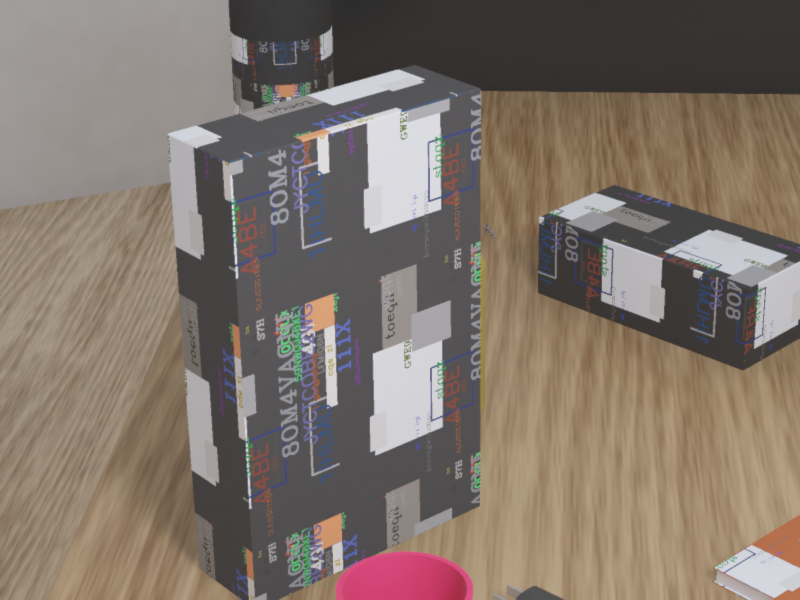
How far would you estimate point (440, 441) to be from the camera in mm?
1173

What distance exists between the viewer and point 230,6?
5.313 ft

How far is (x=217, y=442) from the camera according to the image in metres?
1.093

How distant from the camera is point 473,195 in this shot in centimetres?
112.2

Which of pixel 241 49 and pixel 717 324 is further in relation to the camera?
pixel 241 49

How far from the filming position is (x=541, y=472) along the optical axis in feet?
4.120

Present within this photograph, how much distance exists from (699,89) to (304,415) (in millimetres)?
961

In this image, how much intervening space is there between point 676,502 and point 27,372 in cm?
214.0

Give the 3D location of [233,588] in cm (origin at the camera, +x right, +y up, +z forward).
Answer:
(-9.9, -17.1, 112.9)

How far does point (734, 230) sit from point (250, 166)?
555 millimetres

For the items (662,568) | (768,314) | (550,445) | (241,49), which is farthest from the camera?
(241,49)

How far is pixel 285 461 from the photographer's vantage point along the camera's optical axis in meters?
1.093

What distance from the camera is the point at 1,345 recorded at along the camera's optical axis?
329.6 centimetres

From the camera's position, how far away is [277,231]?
103.3 centimetres

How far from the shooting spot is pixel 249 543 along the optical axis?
109.8cm

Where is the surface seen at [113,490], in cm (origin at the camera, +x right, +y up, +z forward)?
(-18.7, -12.5, 124.4)

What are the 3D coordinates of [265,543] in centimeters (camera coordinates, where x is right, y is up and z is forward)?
(-7.8, -14.1, 110.3)

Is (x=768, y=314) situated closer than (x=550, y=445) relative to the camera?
No

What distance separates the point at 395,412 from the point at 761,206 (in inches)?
24.89

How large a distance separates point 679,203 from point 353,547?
633 millimetres

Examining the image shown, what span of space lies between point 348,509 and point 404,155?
21.9cm

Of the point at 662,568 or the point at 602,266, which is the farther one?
the point at 602,266

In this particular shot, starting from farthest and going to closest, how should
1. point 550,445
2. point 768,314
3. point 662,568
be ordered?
point 768,314
point 550,445
point 662,568
